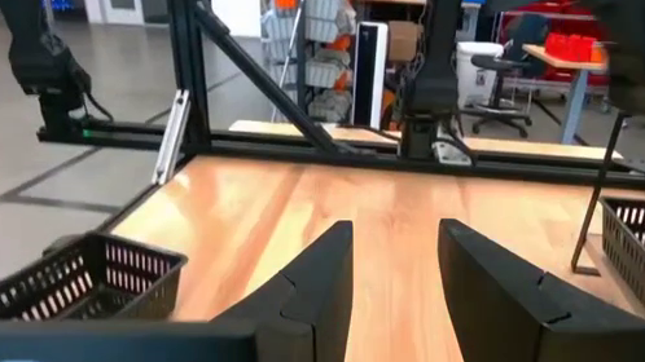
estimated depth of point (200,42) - 61.4 cm.
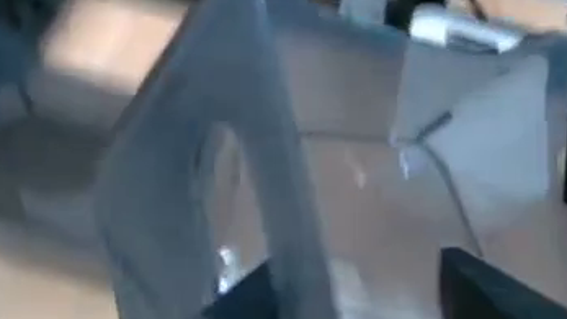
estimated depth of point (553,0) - 70.4 cm.
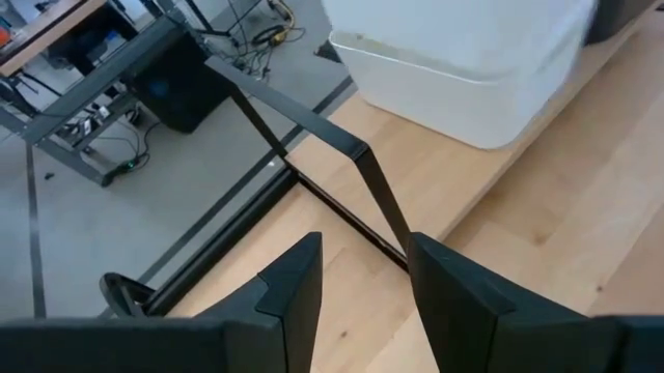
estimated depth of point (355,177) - 34.7 cm.
